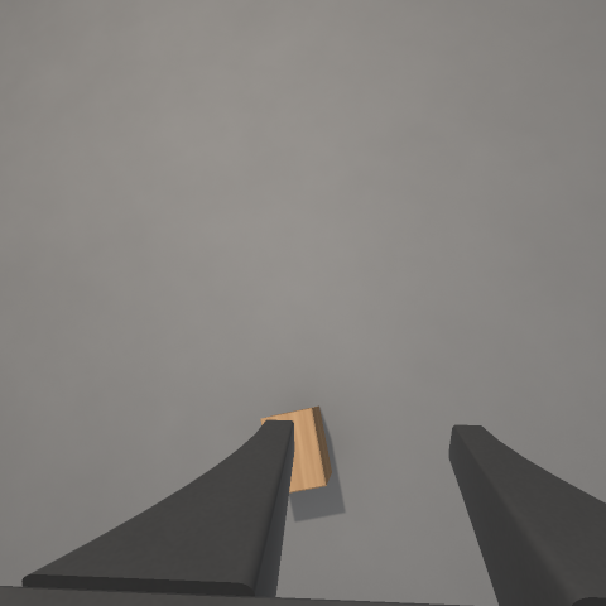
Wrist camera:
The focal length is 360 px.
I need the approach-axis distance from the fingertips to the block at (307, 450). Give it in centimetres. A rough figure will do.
8
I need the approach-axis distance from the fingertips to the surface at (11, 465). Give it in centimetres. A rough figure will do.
11
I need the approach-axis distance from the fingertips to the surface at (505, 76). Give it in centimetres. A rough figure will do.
23
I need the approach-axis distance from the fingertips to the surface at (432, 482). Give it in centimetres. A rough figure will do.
9
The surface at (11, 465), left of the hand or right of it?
left
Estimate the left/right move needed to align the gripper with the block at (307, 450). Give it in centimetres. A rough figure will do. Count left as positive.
2
